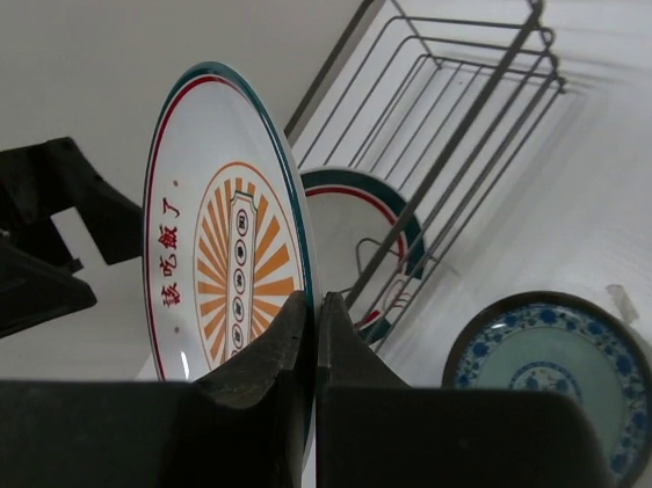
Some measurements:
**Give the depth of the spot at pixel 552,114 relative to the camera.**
16.0 in.

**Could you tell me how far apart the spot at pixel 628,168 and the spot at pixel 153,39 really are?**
22.9 in.

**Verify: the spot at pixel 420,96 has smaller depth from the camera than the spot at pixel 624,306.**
No.

